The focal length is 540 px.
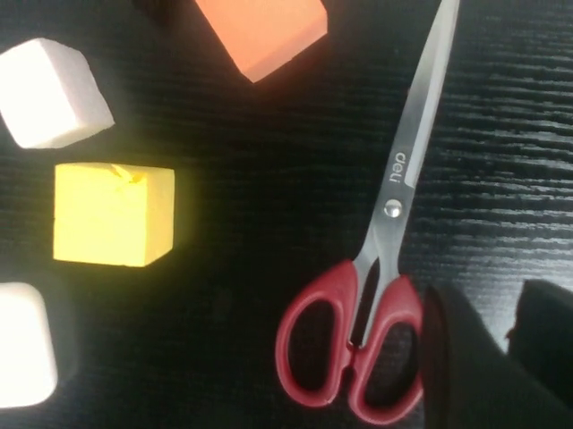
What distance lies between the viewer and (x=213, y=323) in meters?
0.245

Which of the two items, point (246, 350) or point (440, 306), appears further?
point (246, 350)

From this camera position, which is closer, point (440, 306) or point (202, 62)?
point (440, 306)

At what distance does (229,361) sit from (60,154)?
0.397 feet

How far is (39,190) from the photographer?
245 mm

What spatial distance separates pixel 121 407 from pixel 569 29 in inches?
10.22

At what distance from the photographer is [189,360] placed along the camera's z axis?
24.7 cm

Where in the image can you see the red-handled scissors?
[380, 268]

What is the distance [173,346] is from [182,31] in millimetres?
141

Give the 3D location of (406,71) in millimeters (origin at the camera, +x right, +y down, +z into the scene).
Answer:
(55, -64, 232)

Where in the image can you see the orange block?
[265,31]

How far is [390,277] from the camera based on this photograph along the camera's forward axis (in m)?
0.237

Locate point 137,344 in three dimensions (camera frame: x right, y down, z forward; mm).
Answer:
(-65, 57, 248)

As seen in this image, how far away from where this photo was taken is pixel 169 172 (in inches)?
9.21

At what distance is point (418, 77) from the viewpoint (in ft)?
0.758

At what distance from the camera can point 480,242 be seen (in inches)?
9.39

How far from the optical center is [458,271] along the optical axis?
0.785ft

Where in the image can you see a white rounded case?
[22, 343]
